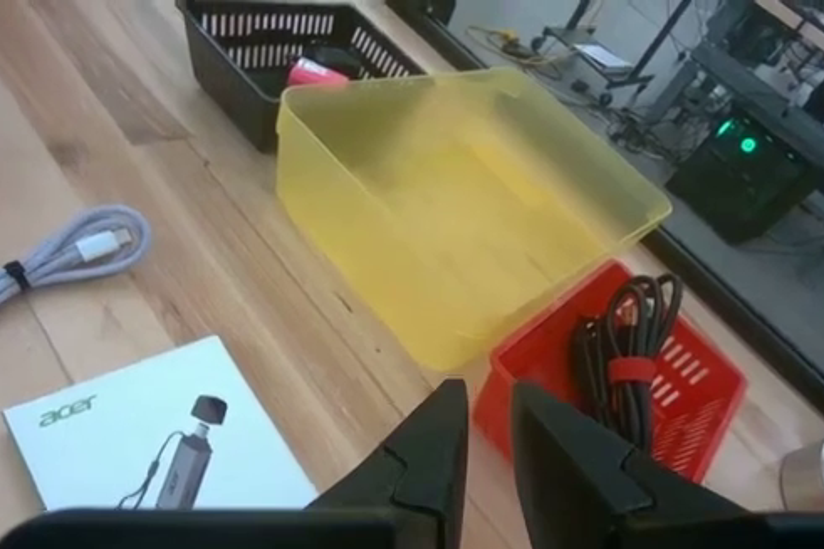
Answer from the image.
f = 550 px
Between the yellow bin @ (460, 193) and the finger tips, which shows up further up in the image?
In the image, the yellow bin @ (460, 193) appears further up.

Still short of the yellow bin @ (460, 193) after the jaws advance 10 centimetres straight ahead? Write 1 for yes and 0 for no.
1

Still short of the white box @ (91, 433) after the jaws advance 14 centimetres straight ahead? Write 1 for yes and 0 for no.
0

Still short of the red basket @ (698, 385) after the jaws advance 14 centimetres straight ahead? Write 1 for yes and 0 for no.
1

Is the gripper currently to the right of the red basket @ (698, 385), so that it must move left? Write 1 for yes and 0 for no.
0

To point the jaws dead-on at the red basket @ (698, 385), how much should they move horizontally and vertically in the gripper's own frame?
Shift 15.6 centimetres to the right and 11.5 centimetres down.

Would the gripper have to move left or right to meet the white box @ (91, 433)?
Left, judging by the image.

